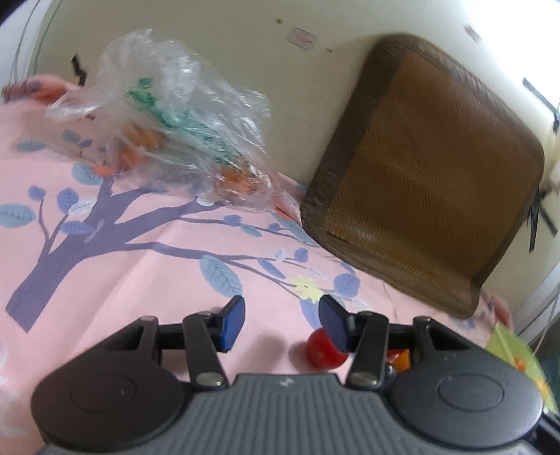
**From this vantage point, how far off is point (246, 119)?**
The depth is 11.1 in.

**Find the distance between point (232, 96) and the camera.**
Its depth is about 10.0 in.

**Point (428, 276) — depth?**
It's 14.5 in away.

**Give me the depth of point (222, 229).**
Around 9.3 in.

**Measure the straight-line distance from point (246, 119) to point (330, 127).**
My estimate is 4.5 in.

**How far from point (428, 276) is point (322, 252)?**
7.9 in

